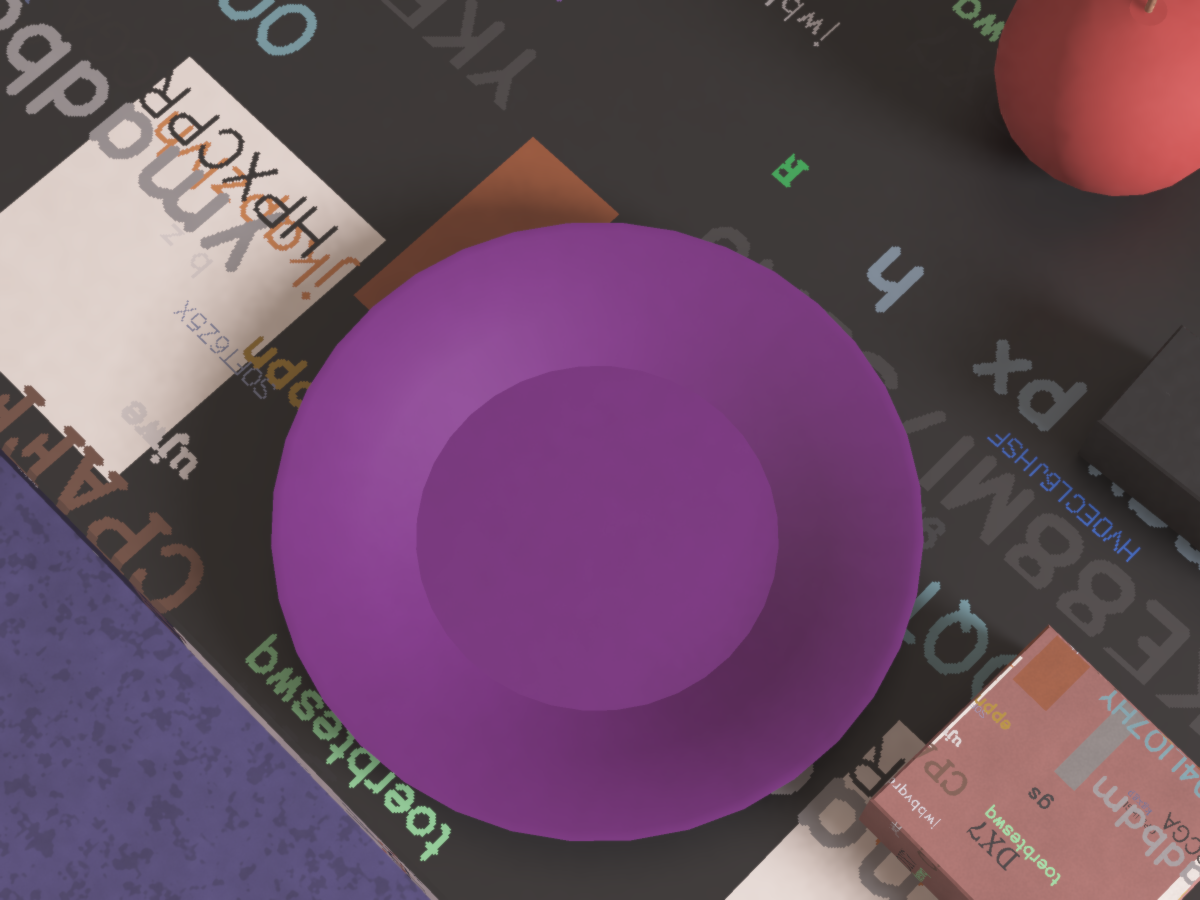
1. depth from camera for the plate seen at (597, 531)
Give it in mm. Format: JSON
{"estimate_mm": 689}
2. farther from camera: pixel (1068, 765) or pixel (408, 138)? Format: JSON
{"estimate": "pixel (408, 138)"}
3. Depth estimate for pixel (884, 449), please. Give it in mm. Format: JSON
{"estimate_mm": 683}
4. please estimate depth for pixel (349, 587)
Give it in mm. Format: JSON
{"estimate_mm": 673}
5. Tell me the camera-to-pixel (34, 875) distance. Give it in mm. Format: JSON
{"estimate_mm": 1378}
